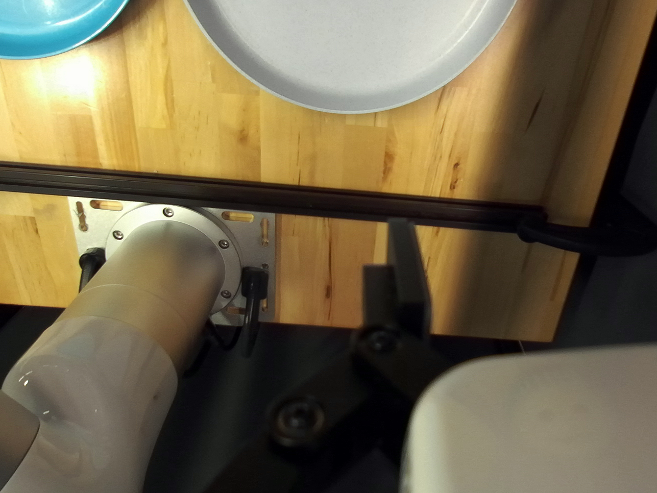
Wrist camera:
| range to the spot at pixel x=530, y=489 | 61mm |
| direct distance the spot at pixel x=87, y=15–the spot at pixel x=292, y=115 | 166mm |
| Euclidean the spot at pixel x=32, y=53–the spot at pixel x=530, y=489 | 454mm |
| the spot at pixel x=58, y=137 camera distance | 455mm |
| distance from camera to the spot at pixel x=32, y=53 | 400mm |
